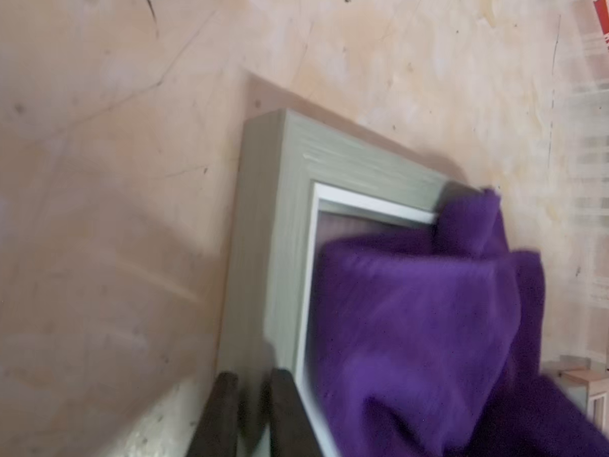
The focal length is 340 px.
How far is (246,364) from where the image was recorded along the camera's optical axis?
9.4 cm

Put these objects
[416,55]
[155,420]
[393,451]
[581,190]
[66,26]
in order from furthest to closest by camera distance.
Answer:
[581,190] > [416,55] > [393,451] > [155,420] > [66,26]

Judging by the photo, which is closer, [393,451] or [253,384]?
[253,384]

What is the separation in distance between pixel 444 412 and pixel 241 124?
0.408 ft

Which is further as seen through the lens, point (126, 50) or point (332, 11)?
point (332, 11)

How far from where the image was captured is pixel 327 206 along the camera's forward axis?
118 millimetres

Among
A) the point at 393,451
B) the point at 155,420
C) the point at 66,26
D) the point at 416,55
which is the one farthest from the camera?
the point at 416,55

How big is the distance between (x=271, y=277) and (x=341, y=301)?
3.2 cm

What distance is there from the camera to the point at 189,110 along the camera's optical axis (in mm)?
90

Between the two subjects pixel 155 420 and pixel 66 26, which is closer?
pixel 66 26

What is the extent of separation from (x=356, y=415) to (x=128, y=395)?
7.3 centimetres

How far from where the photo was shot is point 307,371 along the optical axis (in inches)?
4.79

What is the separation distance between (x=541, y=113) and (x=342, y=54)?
0.255 m

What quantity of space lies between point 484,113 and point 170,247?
0.221 meters

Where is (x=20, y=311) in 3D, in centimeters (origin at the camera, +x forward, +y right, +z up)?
(6.7, -6.2, -1.7)

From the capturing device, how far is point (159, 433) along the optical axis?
0.306 ft

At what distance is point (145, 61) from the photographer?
80 mm

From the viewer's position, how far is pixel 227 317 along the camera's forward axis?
102mm

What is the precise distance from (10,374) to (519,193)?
319 mm

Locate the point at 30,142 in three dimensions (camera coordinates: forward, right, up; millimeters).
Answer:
(65, -60, 18)

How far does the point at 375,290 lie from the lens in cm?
12.4

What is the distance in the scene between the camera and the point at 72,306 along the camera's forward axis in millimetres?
74

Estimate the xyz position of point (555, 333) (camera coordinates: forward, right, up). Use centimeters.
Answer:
(39.0, 24.0, -9.4)
